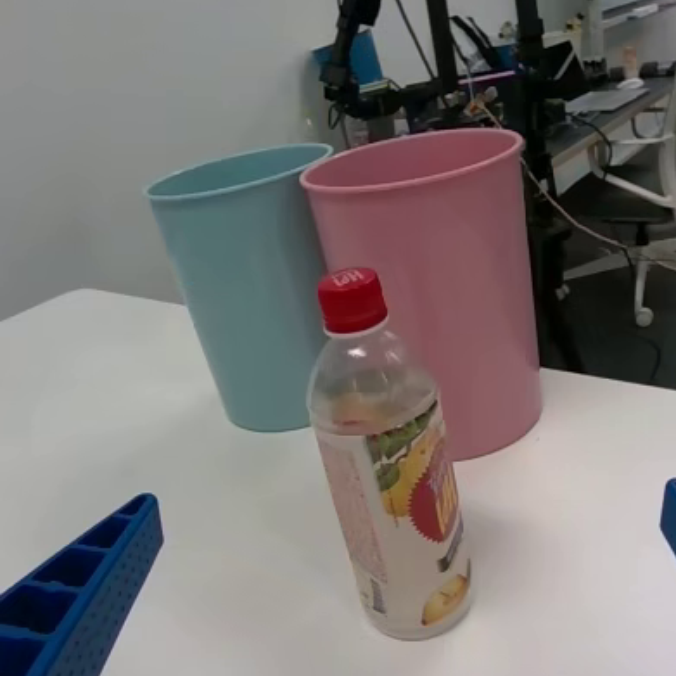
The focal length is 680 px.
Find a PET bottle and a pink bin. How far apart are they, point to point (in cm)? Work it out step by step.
PET bottle: at (395, 465), depth ~ 33.3 cm
Pink bin: at (433, 275), depth ~ 45.1 cm
Gap across the image ~ 10.2 cm
Depth gap = 45.1 - 33.3 = 11.8 cm
Distance = sqrt(gap across the image**2 + depth gap**2) = sqrt(10.2**2 + 11.8**2) = 15.6 cm
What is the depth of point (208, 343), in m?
0.587
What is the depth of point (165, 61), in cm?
174.1
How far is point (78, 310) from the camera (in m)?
1.007
